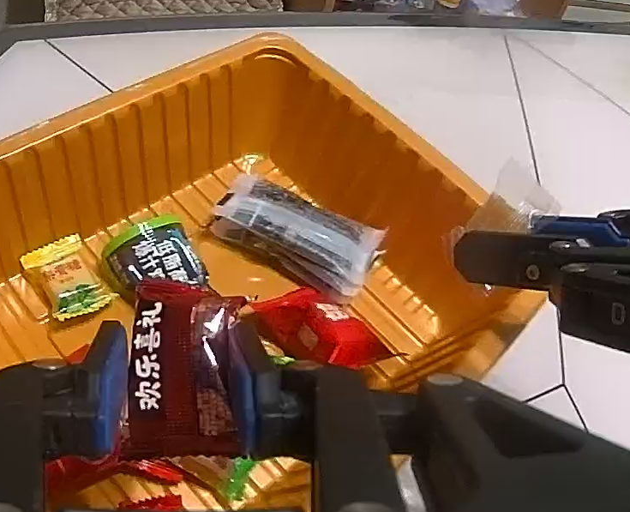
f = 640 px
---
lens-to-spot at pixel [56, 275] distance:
287 mm
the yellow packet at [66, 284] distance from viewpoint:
287 mm
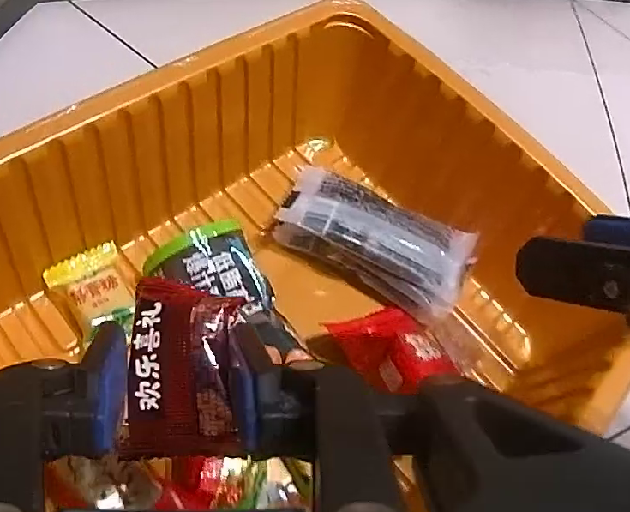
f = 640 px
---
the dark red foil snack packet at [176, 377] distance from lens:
151 mm
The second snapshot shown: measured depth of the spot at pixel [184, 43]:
358 mm
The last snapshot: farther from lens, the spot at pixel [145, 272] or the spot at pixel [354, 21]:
the spot at pixel [354, 21]
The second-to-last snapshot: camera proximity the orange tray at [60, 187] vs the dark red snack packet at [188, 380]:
the dark red snack packet
